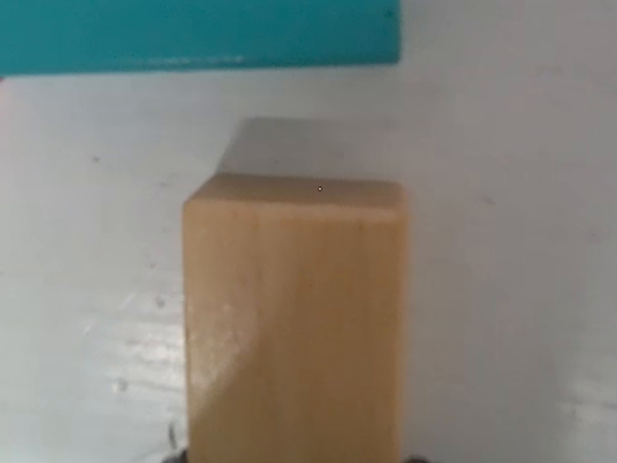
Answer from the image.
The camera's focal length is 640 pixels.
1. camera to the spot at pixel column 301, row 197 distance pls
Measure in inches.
about 3.2 inches
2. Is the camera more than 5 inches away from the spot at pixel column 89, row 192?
no
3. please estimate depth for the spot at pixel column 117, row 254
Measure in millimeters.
about 98 millimeters
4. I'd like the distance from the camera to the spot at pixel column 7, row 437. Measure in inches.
about 4.3 inches
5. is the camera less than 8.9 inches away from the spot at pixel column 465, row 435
yes
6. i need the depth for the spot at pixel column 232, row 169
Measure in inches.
about 3.6 inches
